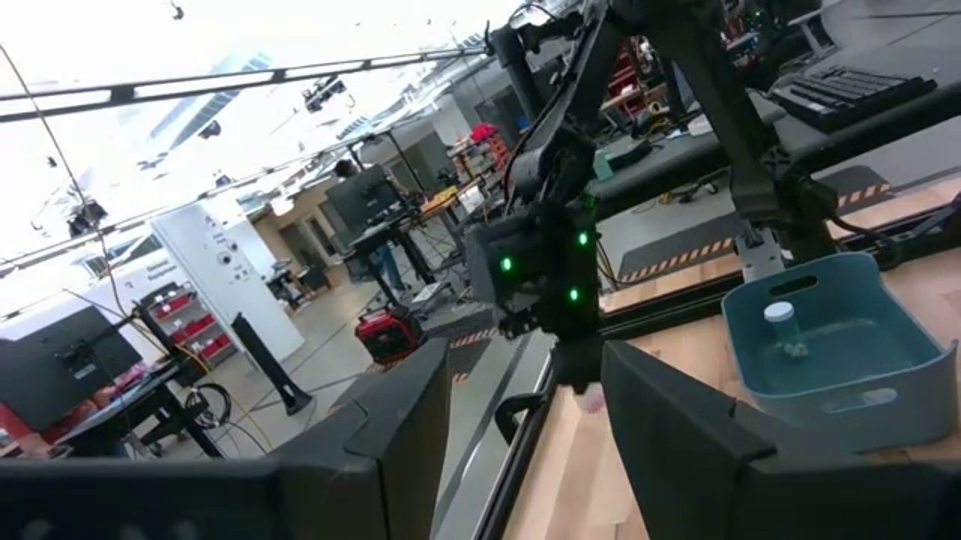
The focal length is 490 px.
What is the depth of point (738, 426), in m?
0.066
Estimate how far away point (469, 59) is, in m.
5.499
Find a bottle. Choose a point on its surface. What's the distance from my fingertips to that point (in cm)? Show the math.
Where the fingertips would meet: pixel (529, 360), depth ≈ 11.0 cm
Bottle: pixel (778, 312), depth ≈ 50.9 cm
Forward = object depth − fingertip depth = 50.9 − 11.0 = 39.9 cm
Right of the fingertips ≈ 30.0 cm
Down from the fingertips ≈ 2.1 cm
Total distance = √(forward² + right² + down²) = √(39.9² + 30.0² + 2.1²) = 50.0 cm
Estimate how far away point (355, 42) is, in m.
5.080
